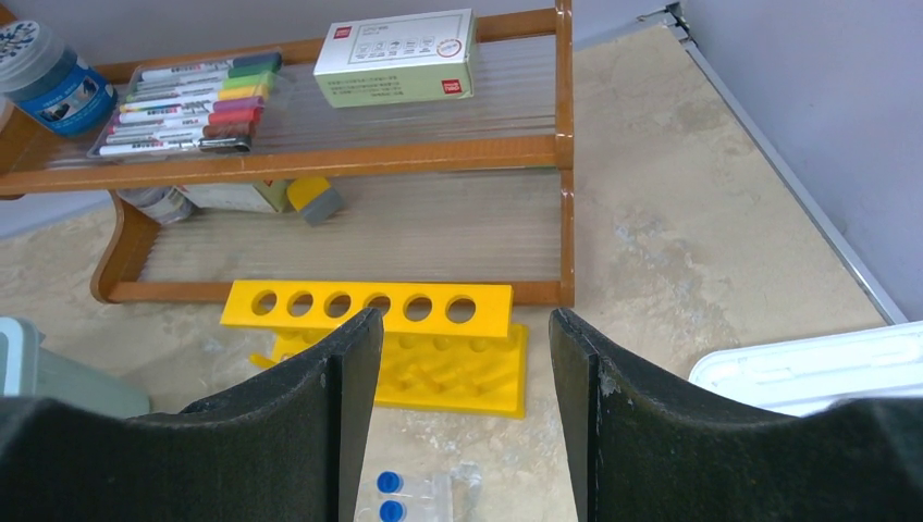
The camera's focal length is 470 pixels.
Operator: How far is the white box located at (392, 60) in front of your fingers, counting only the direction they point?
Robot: Approx. 22.8 centimetres
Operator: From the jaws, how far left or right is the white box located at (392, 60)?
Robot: Left by 5.1 centimetres
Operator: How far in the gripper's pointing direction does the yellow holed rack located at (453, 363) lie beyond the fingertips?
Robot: Approx. 10.2 centimetres
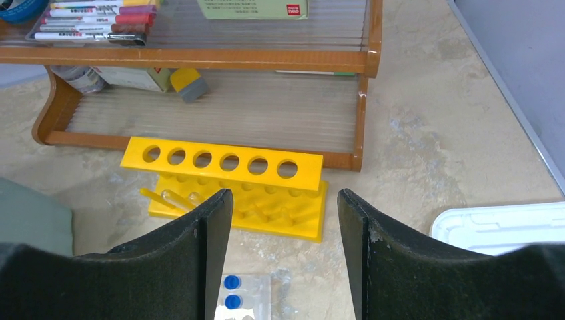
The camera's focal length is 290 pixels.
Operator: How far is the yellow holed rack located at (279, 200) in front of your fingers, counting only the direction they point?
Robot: Approx. 11.1 centimetres
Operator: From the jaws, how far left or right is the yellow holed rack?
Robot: Left by 0.9 centimetres
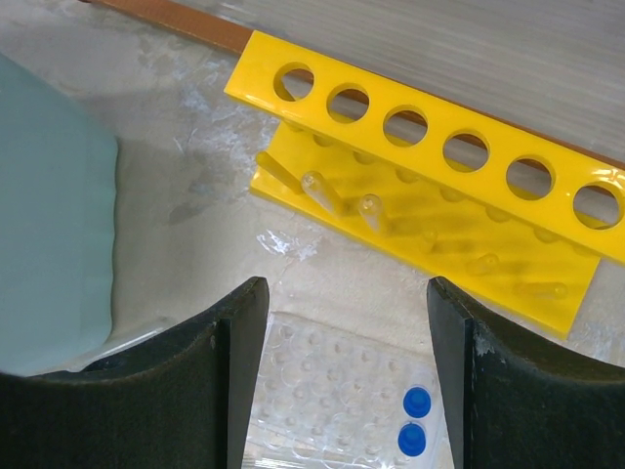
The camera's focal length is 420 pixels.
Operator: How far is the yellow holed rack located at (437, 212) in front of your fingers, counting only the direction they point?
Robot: Approx. 10.4 centimetres
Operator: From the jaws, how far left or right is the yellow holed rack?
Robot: Right by 5.7 centimetres
